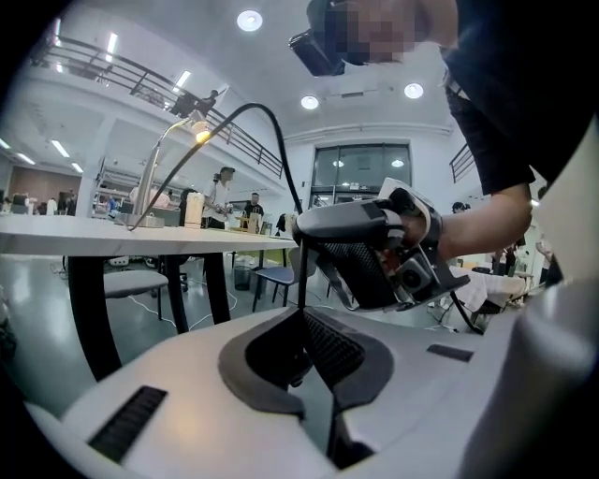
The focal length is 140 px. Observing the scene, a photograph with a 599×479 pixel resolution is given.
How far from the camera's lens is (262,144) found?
407.8 centimetres

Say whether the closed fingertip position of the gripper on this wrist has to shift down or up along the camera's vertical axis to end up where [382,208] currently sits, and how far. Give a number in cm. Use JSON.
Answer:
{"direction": "up", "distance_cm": 8.5}

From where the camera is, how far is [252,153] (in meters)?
3.751

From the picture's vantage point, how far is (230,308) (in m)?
1.196

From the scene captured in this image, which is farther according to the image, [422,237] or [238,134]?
[238,134]

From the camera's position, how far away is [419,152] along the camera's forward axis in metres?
3.114

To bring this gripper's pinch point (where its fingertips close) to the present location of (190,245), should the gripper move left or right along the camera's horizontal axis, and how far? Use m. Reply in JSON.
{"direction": "left", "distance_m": 0.127}

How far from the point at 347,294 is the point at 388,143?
5.640 metres

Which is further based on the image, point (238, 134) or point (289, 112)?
point (289, 112)

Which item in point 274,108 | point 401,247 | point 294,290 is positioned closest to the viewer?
point 401,247

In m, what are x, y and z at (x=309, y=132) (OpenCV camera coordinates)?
(0.358, -3.710, 4.248)

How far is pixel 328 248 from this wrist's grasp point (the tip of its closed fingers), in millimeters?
58

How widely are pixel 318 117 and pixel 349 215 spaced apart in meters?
5.655

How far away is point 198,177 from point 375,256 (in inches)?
183.48

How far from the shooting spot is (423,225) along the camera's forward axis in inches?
4.83

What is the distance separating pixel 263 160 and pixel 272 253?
3.588 metres

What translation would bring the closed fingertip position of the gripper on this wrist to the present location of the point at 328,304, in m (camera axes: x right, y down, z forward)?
(0.332, 0.717, 1.449)

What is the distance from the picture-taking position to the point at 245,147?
351.4cm

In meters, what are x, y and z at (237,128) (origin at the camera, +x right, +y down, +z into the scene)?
(-1.680, -3.013, 3.114)

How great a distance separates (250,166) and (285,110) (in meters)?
2.471

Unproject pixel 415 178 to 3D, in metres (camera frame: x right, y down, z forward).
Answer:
(3.345, -1.755, 3.238)

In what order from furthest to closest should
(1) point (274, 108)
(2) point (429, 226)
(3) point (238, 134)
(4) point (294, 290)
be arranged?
(1) point (274, 108), (3) point (238, 134), (4) point (294, 290), (2) point (429, 226)

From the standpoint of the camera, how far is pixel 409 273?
12.3 cm

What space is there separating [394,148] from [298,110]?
3425 millimetres

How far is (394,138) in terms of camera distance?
3.443 meters

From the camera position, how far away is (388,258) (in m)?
0.146

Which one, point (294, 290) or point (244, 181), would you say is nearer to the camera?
point (294, 290)
